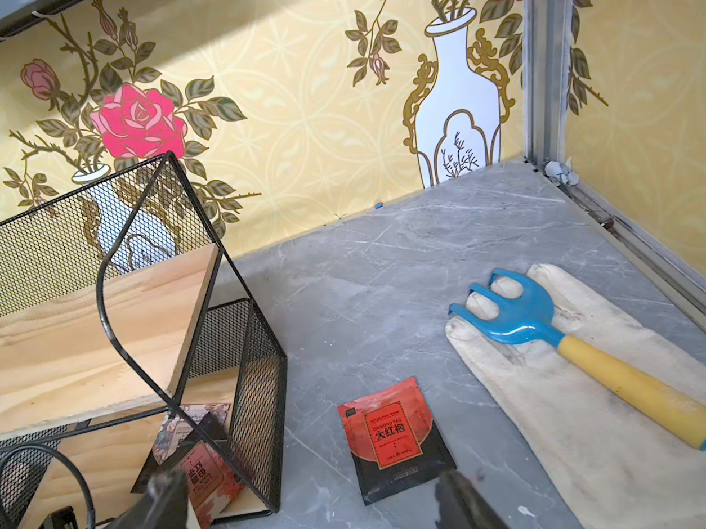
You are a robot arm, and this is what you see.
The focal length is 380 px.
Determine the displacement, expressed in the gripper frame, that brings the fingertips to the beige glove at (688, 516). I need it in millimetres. 238 mm to the right, 143 mm down and 88 mm forward, gripper frame.
